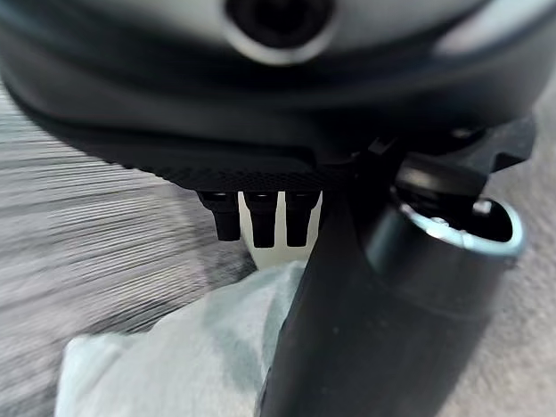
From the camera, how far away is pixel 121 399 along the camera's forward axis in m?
0.156

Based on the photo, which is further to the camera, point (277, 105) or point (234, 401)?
point (234, 401)

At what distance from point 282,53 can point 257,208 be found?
0.281ft

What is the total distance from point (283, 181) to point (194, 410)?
0.384 ft

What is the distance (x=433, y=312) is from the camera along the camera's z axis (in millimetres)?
53

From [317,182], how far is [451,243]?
0.117 ft

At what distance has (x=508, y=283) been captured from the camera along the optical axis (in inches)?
3.89

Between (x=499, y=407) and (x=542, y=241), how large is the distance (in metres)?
0.064

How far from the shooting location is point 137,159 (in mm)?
65

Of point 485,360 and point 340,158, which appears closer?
point 340,158

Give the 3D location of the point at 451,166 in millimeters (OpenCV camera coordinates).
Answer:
(34, -8, 52)

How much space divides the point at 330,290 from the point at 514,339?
0.087 metres

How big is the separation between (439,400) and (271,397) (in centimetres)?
5.1

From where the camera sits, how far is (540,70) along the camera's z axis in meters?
0.048

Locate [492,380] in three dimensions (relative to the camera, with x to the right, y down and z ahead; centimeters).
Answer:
(8.1, 6.5, 9.7)

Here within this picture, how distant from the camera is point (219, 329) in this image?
0.145 meters

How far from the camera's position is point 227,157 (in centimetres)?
6.1

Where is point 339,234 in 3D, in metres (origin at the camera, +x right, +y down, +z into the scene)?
(0.015, 0.006, 0.063)

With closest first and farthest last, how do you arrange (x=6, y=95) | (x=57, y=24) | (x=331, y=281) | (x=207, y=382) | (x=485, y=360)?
(x=57, y=24) < (x=331, y=281) < (x=485, y=360) < (x=207, y=382) < (x=6, y=95)

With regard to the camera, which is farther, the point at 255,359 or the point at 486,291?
the point at 255,359

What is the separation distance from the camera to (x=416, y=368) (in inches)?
2.28

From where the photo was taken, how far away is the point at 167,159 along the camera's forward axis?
6.5 centimetres

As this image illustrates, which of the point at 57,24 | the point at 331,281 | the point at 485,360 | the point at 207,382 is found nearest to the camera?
the point at 57,24
